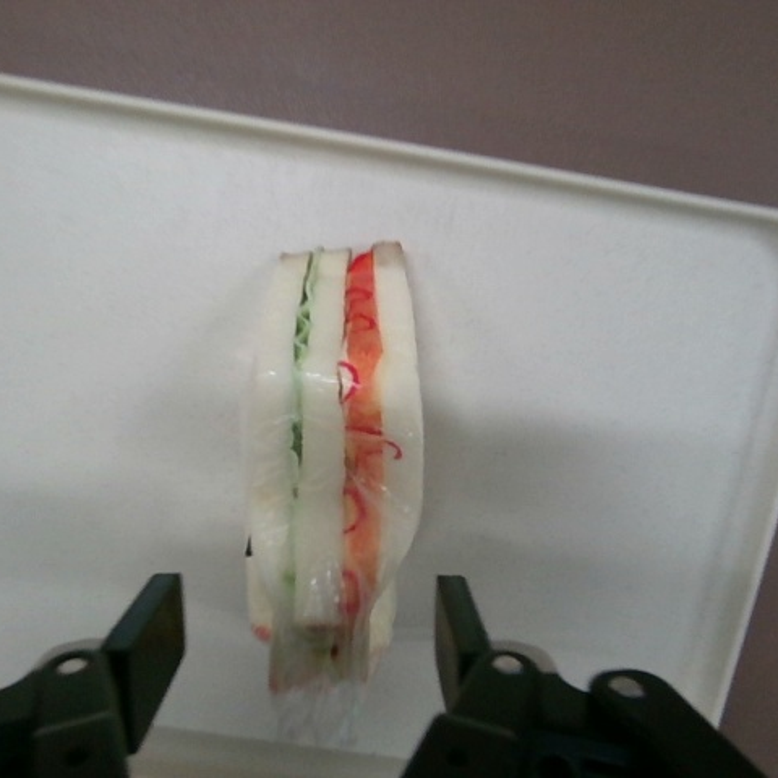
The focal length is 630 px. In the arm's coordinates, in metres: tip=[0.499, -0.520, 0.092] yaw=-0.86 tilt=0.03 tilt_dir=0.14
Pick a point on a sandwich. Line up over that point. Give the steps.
Sandwich: pixel (331, 470)
Where the gripper would land: (315, 577)
Offset right in the picture ≈ 0.005 m
Offset up in the picture ≈ 0.029 m
Picture right, in the arm's axes = (cos(yaw), sin(yaw)) = (cos(-0.86), sin(-0.86)) = (0.652, -0.758)
Picture up, in the arm's axes = (-sin(yaw), cos(yaw)) = (0.758, 0.652)
Move = offset right × picture right + offset up × picture up = 0.005 × (0.652, -0.758) + 0.029 × (0.758, 0.652) = (0.025, 0.015) m
New position = tip + move = (0.499, -0.520) + (0.025, 0.015) = (0.524, -0.505) m
Distance to move = √(0.025² + 0.015²) = 0.029 m
Lined up already (within 0.02 m)? 0.029 ≥ 0.02, so no
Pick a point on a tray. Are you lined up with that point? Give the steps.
Tray: pixel (33, 324)
Where the gripper would land: (315, 577)
Offset right in the picture ≈ -0.109 m
Offset up in the picture ≈ 0.070 m
Picture right, in the arm's axes = (cos(yaw), sin(yaw)) = (cos(-0.86), sin(-0.86)) = (0.652, -0.758)
Picture up, in the arm's axes = (-sin(yaw), cos(yaw)) = (0.758, 0.652)
Move = offset right × picture right + offset up × picture up = -0.109 × (0.652, -0.758) + 0.070 × (0.758, 0.652) = (-0.018, 0.128) m
New position = tip + move = (0.499, -0.520) + (-0.018, 0.128) = (0.481, -0.392) m
Distance to move = √((-0.018)² + 0.128²) = 0.129 m
Lined up (within 0.02 m)? 0.129 ≥ 0.02, so no
